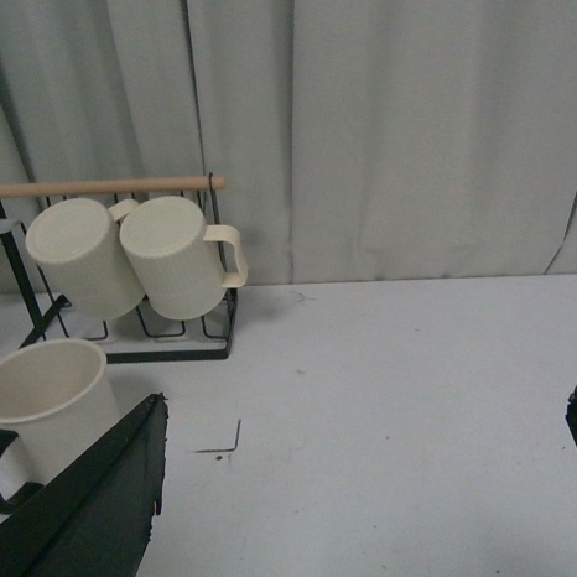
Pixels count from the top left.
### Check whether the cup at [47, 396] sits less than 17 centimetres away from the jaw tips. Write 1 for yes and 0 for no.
0

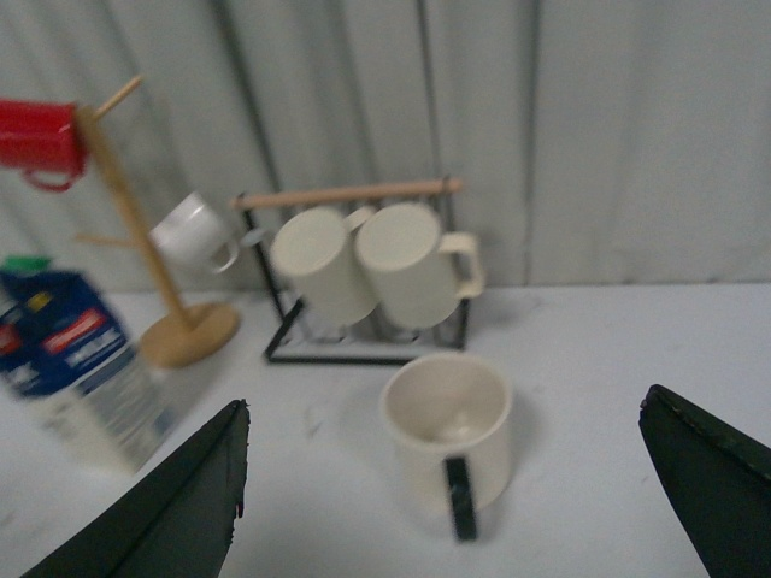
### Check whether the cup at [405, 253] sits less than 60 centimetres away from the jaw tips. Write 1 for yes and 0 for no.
1

